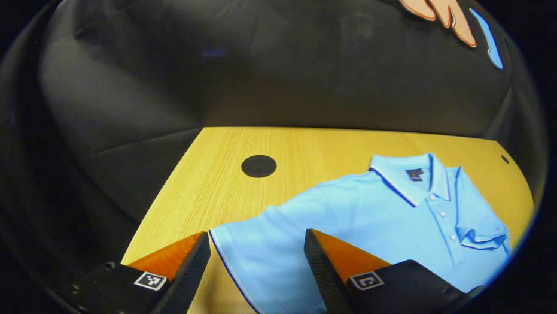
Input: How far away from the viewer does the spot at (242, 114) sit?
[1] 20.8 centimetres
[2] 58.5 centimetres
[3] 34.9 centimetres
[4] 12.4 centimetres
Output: 3
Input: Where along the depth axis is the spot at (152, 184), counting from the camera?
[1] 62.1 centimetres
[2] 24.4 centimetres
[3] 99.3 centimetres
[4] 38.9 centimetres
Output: 4
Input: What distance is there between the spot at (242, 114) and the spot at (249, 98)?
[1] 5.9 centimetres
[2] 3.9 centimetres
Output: 2
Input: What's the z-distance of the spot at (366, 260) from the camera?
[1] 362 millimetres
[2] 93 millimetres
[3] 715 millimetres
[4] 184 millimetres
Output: 2
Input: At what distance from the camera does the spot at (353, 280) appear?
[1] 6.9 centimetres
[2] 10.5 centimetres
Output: 1
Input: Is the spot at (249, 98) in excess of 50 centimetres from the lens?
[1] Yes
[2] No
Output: 2
